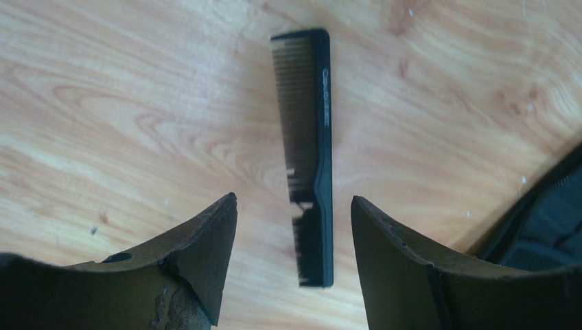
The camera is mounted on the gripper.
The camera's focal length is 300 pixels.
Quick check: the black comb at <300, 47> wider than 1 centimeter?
yes
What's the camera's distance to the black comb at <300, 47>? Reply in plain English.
Measured from the camera, the black comb at <300, 47> is 149 millimeters away.
